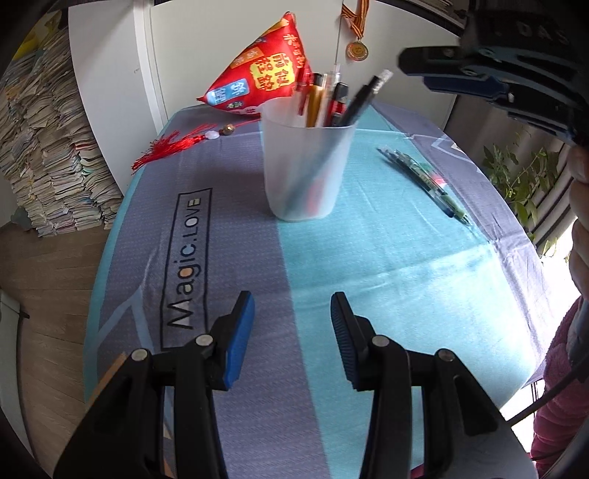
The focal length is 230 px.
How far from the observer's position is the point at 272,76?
256 millimetres

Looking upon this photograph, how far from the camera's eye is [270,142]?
148 mm

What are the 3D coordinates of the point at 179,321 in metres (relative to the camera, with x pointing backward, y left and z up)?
(-0.141, 0.085, -0.059)

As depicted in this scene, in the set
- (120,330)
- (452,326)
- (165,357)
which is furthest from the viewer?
(452,326)

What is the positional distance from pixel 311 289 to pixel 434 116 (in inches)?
36.43

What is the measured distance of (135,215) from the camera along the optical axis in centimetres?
19.9

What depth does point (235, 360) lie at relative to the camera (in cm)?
7.8

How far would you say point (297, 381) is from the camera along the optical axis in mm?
128

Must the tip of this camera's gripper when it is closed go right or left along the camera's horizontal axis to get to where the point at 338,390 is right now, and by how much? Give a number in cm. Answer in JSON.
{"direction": "right", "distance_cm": 2.9}

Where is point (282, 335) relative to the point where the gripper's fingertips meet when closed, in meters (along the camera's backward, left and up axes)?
(-0.015, 0.009, -0.030)

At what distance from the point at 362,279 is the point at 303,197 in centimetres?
8.2

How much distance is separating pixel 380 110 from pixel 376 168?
0.248m

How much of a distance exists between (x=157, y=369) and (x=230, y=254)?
4.85 inches

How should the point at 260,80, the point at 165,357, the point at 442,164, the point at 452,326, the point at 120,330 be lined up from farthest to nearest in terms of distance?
the point at 442,164, the point at 260,80, the point at 452,326, the point at 120,330, the point at 165,357

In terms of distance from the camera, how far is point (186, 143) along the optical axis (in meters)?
0.272

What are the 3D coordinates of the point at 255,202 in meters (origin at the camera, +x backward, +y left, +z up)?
(-0.220, 0.040, 0.038)

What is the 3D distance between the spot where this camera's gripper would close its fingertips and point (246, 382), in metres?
0.066

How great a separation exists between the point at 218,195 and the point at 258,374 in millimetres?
172

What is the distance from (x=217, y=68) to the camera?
0.465 metres

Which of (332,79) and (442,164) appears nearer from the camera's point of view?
(332,79)

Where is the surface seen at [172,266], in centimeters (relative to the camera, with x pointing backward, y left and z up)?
(-16.9, 10.4, -2.1)

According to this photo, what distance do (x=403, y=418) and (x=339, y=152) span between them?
0.160 metres

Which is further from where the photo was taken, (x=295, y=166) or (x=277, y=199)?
(x=277, y=199)

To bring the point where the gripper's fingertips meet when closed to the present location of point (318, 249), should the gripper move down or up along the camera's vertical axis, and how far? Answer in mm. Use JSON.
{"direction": "up", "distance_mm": 28}

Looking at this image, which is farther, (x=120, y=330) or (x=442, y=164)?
(x=442, y=164)

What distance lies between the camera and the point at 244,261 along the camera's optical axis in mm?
178

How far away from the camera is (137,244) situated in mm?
178
